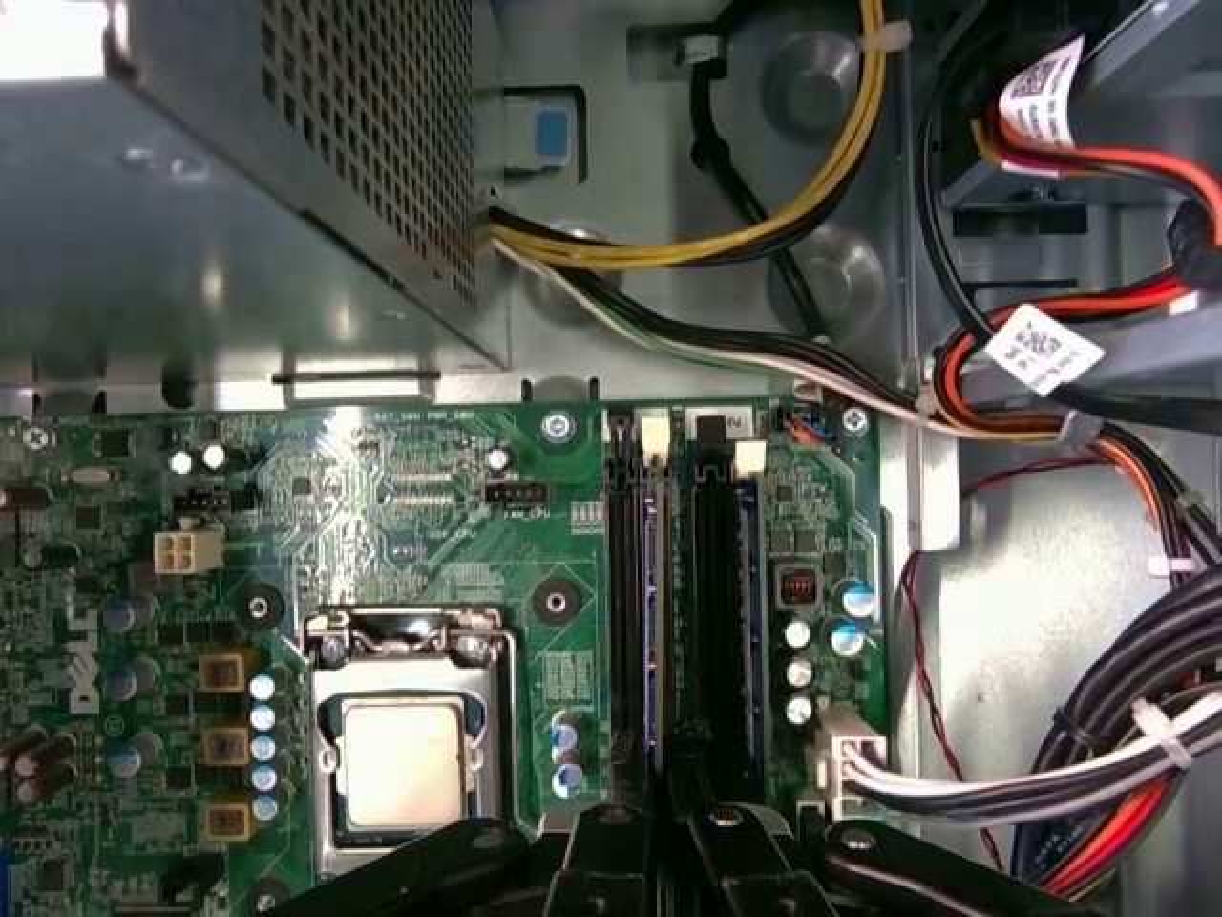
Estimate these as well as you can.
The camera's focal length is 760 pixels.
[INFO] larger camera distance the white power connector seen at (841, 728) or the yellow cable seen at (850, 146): The white power connector.
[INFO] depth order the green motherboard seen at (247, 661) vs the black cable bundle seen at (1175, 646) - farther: The green motherboard.
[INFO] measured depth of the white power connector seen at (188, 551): 180 mm.
